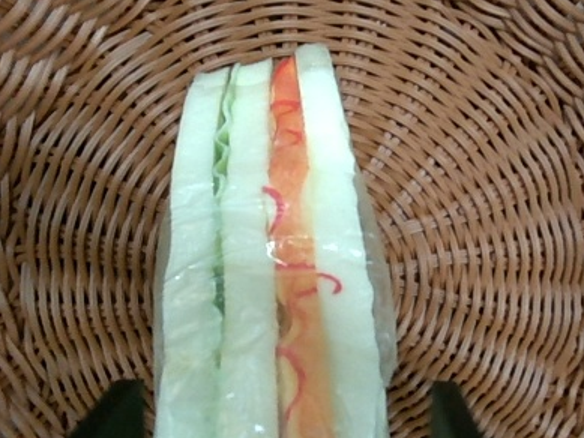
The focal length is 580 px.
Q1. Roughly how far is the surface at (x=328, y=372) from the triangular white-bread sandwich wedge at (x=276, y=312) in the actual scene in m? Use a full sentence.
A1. The triangular white-bread sandwich wedge at (x=276, y=312) lies at a distance from the surface at (x=328, y=372) of about 0.018 metres.

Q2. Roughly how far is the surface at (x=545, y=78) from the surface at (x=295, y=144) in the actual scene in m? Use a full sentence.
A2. The surface at (x=295, y=144) lies at a distance from the surface at (x=545, y=78) of about 0.104 metres.

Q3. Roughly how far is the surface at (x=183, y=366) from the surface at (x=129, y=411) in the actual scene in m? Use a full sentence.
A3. The surface at (x=129, y=411) lies at a distance from the surface at (x=183, y=366) of about 0.028 metres.

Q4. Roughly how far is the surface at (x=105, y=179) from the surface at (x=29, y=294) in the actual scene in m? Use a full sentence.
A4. The surface at (x=29, y=294) lies at a distance from the surface at (x=105, y=179) of about 0.052 metres.

